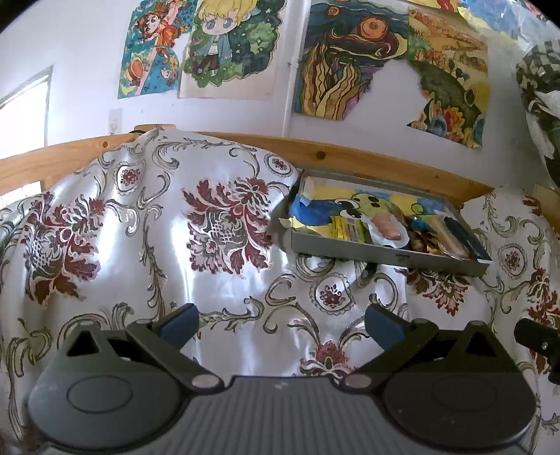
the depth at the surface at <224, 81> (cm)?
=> 56.4
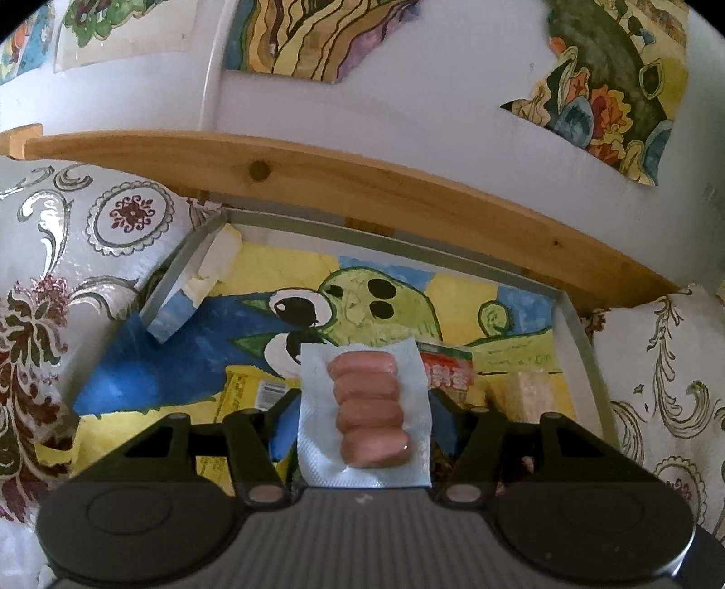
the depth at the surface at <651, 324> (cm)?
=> 23.5
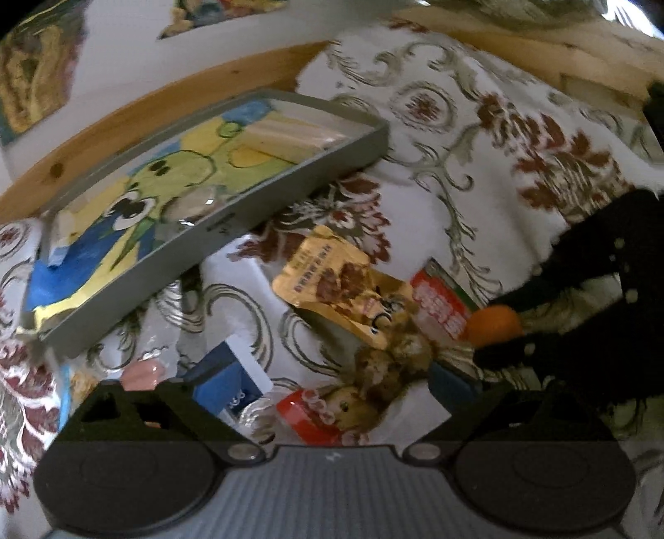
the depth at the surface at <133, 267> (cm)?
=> 17.4
